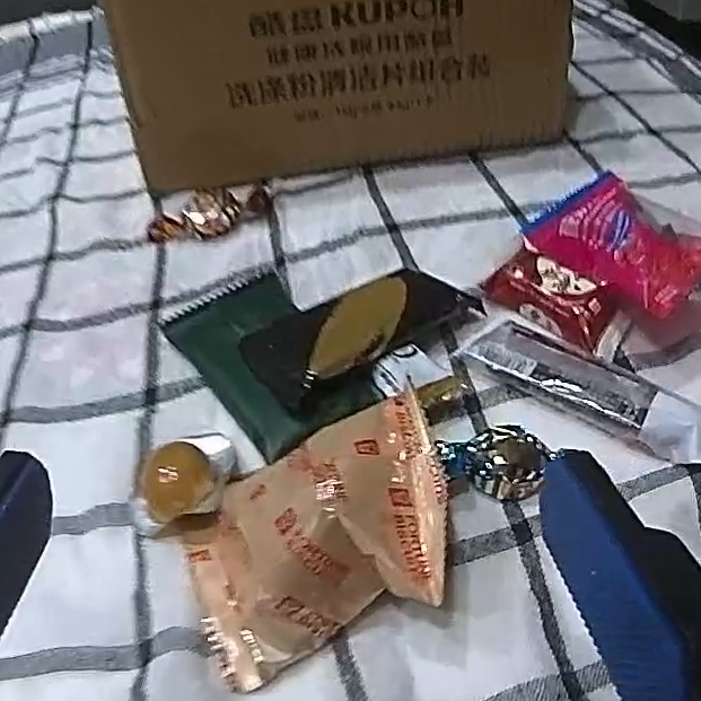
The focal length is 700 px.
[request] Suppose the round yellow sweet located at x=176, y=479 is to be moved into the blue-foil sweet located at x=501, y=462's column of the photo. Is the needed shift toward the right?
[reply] Yes
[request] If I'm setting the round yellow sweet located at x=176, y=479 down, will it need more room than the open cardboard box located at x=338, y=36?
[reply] No
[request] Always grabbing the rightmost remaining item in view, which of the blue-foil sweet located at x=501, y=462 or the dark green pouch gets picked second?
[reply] The dark green pouch
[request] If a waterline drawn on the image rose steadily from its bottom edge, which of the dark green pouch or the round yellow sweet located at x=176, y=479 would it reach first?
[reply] The round yellow sweet
